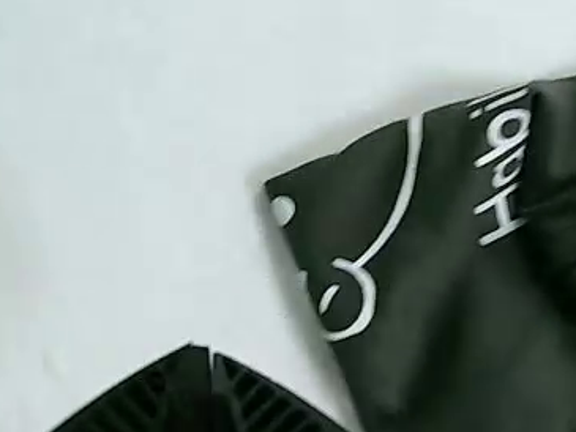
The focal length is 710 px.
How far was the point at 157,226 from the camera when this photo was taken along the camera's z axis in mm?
255

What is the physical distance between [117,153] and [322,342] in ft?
0.328

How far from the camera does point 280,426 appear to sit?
103 mm

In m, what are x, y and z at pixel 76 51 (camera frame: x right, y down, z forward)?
(-0.075, -0.058, 0.255)

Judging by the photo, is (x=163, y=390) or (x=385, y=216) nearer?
(x=163, y=390)

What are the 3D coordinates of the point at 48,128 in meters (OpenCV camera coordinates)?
(-0.087, -0.032, 0.256)

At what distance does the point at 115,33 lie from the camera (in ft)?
0.833

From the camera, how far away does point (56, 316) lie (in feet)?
0.843

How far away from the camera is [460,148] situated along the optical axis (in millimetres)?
246

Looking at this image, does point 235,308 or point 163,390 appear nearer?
point 163,390

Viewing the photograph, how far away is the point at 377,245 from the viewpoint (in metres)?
0.248

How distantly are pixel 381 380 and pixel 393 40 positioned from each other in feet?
0.383

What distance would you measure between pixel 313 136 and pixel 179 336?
8.6 cm

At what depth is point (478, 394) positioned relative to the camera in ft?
0.809

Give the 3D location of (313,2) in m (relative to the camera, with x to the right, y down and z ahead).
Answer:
(0.008, -0.072, 0.250)

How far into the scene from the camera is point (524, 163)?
0.247 m

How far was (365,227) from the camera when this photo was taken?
24.9 centimetres

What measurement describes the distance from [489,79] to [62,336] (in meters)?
0.175

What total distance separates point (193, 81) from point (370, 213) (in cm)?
7.7

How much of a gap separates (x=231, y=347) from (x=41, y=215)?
8.4 centimetres

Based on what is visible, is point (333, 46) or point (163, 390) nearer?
point (163, 390)
